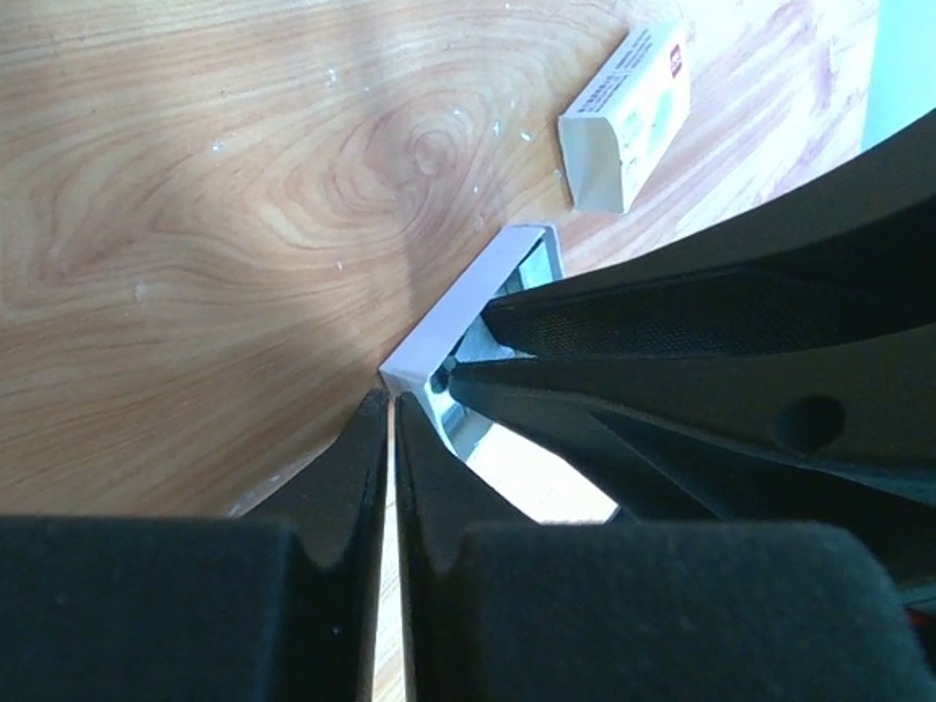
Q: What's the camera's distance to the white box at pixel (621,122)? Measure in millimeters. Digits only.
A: 184
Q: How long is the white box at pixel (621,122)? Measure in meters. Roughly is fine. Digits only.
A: 0.06
